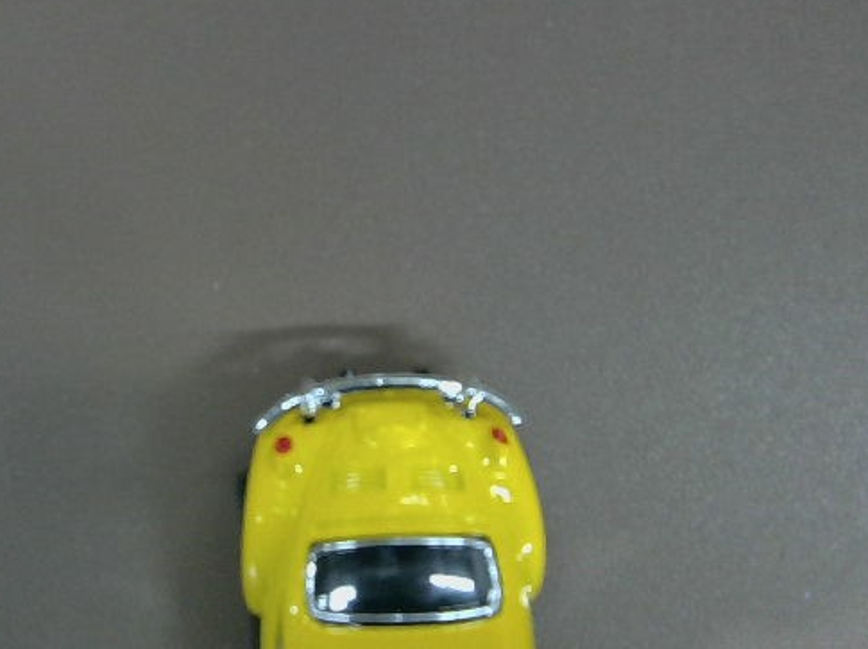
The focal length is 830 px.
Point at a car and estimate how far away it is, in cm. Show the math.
Position in the image: (396, 530)
Edge pixels: (242, 560), (544, 560)
Apparent size = 544 - 242 = 302 px
Real size ≈ 4.4 cm
Distance from the camera = focal length × real size / apparent size = 830 × 4.4 / 302 = 12.1 cm
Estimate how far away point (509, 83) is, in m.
0.14
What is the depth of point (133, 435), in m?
0.14
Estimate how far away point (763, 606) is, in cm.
15.3
